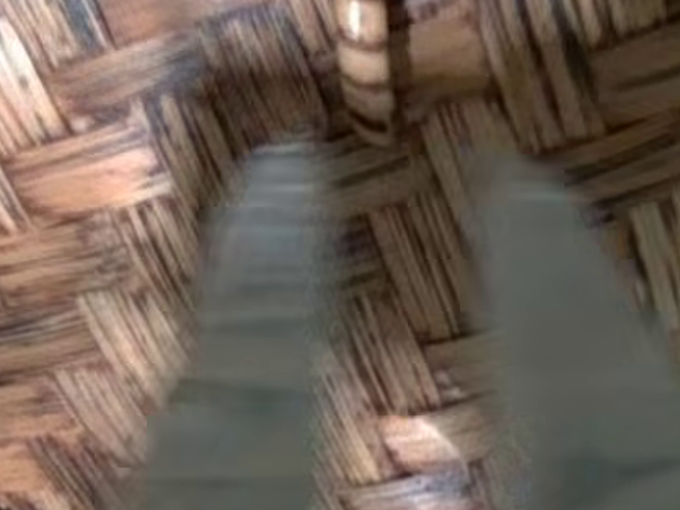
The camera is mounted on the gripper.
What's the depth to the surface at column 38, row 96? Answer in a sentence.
From where the picture was taken, the surface at column 38, row 96 is about 0.159m away.

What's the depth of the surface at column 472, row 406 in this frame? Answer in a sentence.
Relative to the camera, the surface at column 472, row 406 sits at a depth of 0.188m.

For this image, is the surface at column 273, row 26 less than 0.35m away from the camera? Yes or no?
Yes.

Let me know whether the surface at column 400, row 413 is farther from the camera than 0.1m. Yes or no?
Yes.

